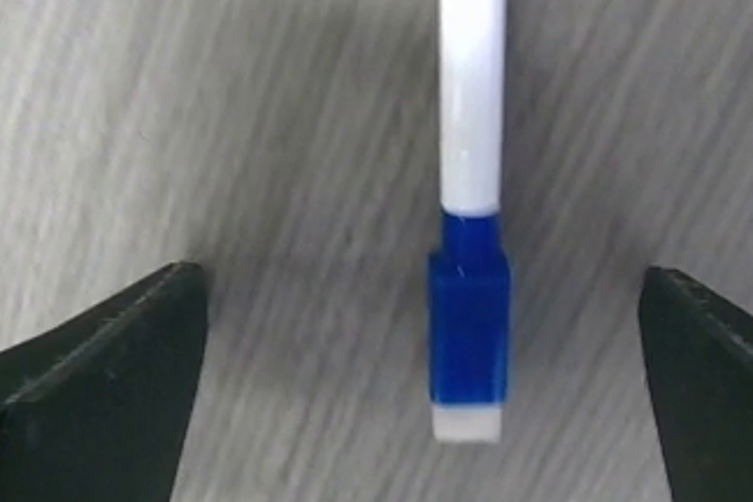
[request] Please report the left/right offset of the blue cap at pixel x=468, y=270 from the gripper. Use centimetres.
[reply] Right: 0.8 centimetres
